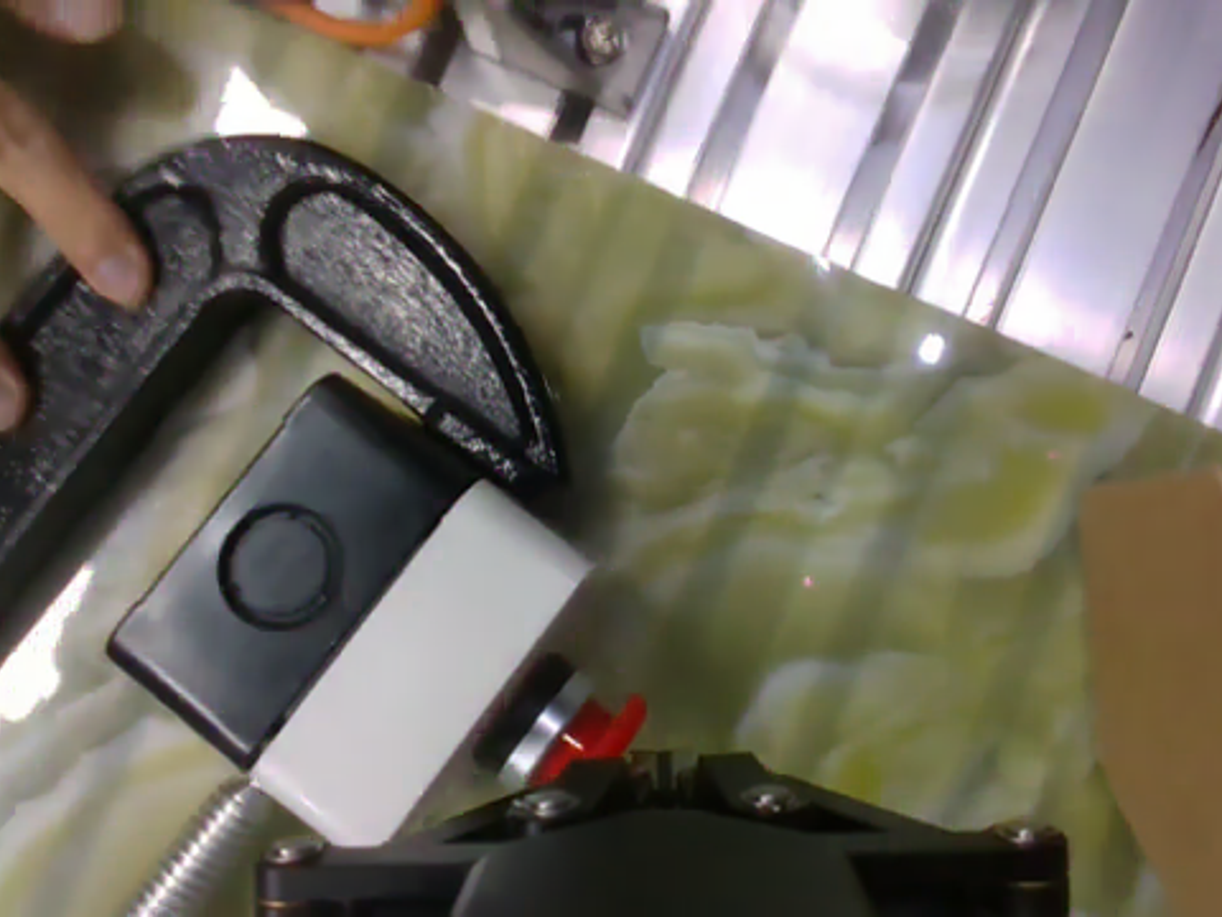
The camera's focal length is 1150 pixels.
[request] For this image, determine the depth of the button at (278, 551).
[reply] Approximately 226 millimetres.
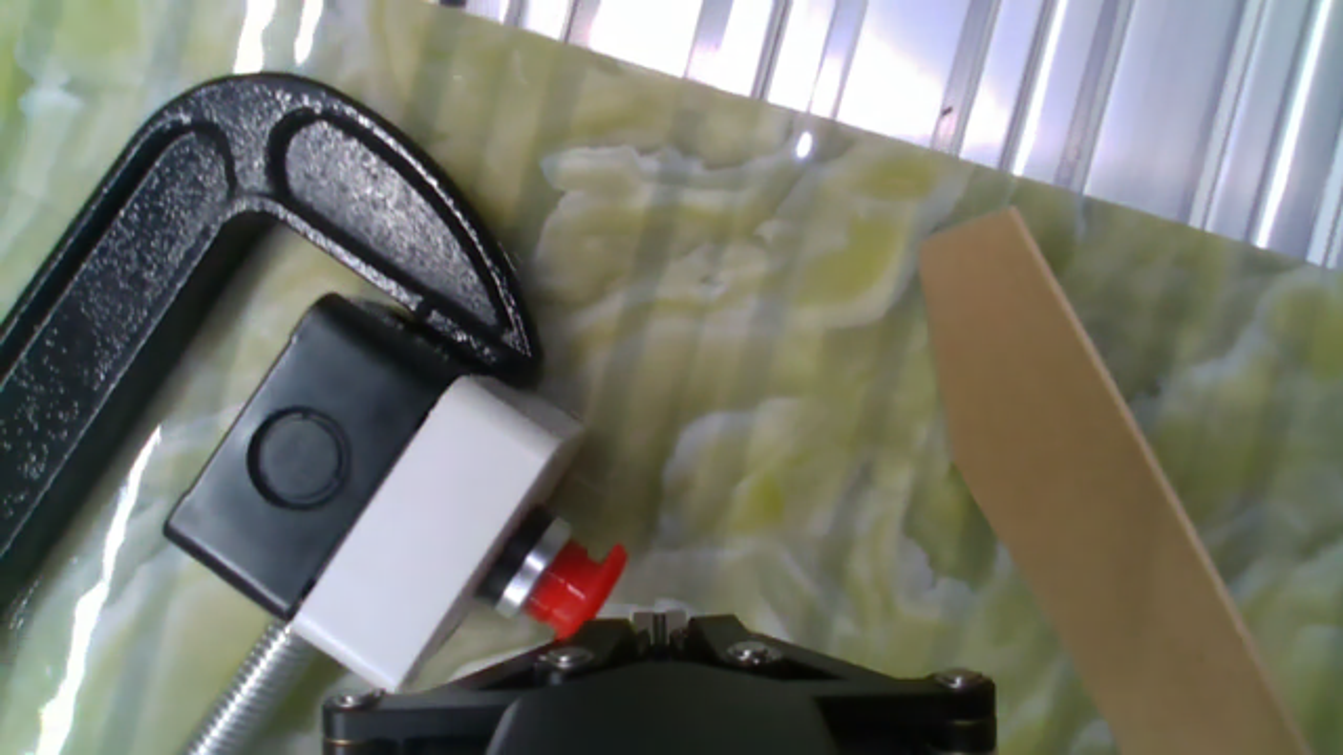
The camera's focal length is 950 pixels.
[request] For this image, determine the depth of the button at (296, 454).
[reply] Approximately 223 millimetres.
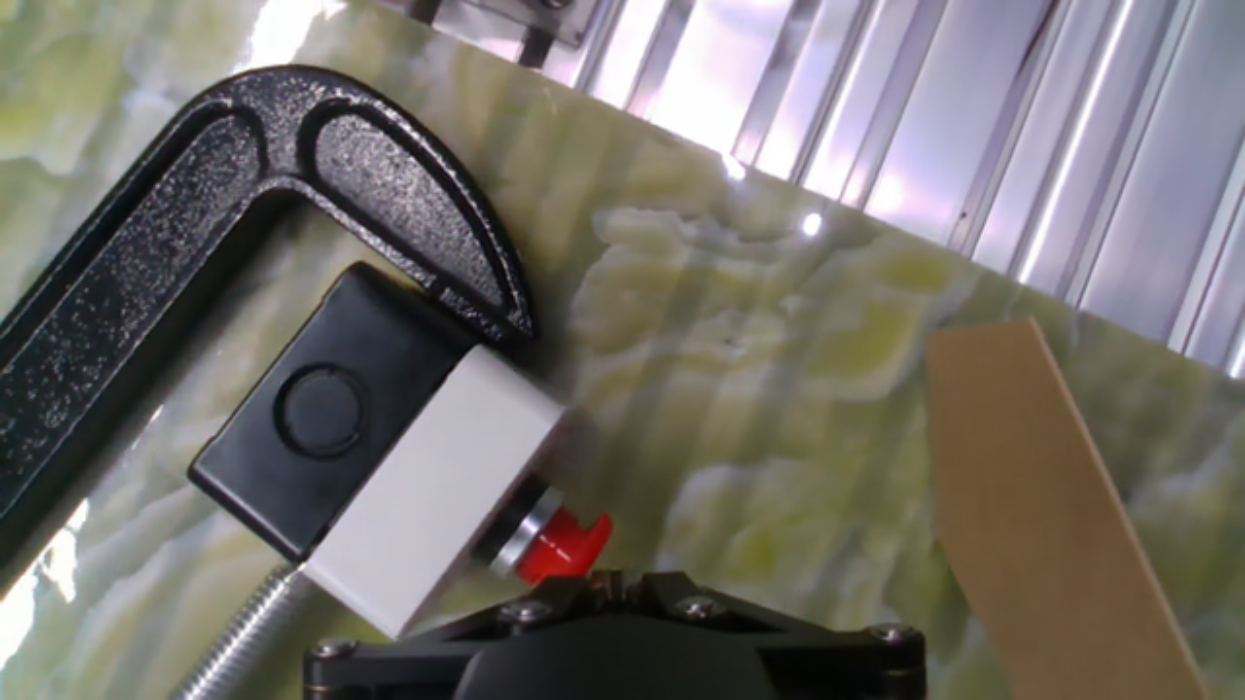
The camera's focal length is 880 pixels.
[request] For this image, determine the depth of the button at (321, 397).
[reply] Approximately 224 millimetres.
